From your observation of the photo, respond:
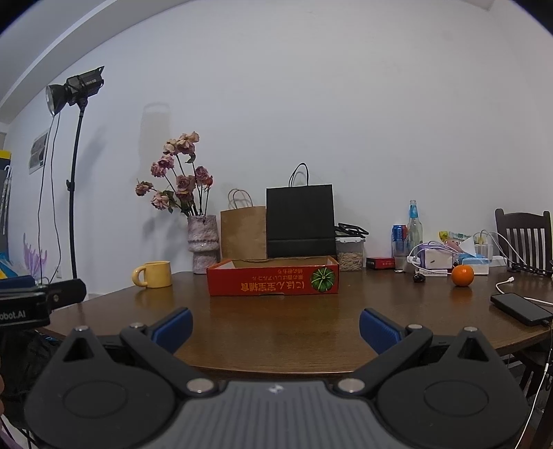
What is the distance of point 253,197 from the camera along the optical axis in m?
1.069

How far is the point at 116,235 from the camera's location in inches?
47.95

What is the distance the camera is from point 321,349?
31.8cm

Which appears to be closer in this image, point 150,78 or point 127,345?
point 127,345

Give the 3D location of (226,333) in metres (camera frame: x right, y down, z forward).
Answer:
(-0.079, 0.132, 0.386)

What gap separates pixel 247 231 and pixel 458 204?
3.042ft

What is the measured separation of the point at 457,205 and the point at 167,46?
5.952 feet

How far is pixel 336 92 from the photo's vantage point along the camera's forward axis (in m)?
0.975

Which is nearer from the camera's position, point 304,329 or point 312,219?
point 304,329

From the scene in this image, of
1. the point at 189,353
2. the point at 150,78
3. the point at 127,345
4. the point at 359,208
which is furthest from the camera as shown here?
the point at 150,78

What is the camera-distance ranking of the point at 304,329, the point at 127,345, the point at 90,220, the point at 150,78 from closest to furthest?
the point at 127,345
the point at 304,329
the point at 150,78
the point at 90,220

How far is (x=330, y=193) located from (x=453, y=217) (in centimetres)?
57.4

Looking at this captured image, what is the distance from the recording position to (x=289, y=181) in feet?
3.409

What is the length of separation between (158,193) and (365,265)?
2.864 ft

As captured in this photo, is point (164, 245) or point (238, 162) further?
point (164, 245)

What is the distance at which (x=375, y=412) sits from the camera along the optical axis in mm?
45

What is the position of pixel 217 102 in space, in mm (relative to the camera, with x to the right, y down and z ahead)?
(-285, -705, 1070)

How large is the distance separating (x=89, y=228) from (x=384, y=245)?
1600 mm

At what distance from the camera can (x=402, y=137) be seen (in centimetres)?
94.0

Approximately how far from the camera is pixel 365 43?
0.924m

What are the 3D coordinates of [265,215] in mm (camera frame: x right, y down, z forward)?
(-47, -132, 1003)

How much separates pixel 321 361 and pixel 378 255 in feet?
2.648

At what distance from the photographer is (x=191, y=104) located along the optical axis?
1.094m
